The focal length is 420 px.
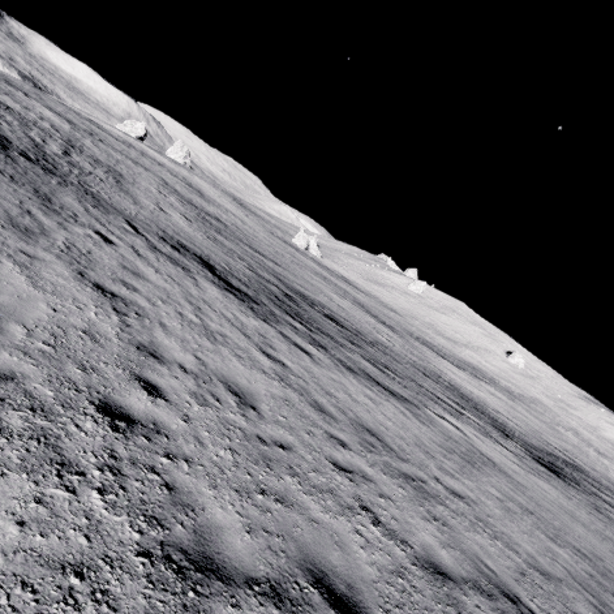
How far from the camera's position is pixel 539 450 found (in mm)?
26275

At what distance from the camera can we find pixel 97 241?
11.2 meters

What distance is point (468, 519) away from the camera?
8.73 metres

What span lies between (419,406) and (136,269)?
458 inches

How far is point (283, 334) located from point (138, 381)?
8.08 metres

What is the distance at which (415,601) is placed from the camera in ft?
17.0

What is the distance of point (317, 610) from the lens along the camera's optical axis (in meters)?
4.16

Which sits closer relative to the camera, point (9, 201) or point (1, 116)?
point (9, 201)

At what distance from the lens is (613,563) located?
1222 centimetres

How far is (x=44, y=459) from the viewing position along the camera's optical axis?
400cm

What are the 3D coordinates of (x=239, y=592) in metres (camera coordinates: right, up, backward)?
(-0.63, -2.70, -3.84)

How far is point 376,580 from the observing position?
5.12 m

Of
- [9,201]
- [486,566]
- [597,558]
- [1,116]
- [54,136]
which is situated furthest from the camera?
[54,136]

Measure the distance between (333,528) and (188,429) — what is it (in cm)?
243

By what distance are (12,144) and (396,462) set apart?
55.8 ft

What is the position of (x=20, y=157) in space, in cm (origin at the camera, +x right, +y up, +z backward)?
(-962, 500, -1469)

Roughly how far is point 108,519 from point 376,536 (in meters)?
3.93

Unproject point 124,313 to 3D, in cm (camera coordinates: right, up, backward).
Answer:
(-347, -15, -811)

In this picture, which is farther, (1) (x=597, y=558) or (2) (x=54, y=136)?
(2) (x=54, y=136)

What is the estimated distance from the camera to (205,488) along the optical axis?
4899mm

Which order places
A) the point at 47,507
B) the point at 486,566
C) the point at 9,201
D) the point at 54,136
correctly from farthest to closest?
the point at 54,136
the point at 9,201
the point at 486,566
the point at 47,507

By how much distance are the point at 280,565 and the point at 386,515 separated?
2.95m

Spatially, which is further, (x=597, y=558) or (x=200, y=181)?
(x=200, y=181)
